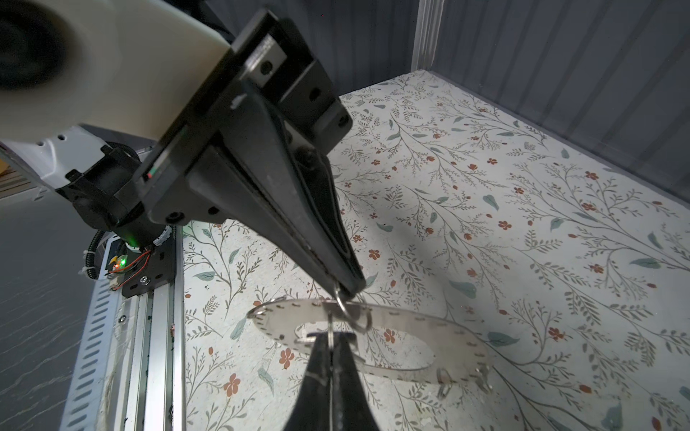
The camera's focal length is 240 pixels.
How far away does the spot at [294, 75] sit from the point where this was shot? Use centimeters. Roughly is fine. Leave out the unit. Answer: 12
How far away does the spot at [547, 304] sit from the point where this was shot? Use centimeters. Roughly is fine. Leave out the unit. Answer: 29
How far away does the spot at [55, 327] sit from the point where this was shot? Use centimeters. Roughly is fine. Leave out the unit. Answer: 33
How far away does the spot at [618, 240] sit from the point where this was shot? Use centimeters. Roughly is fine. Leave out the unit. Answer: 33
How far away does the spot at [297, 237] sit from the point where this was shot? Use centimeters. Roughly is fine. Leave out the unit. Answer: 10
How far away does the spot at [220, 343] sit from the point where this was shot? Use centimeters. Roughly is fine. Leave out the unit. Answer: 30
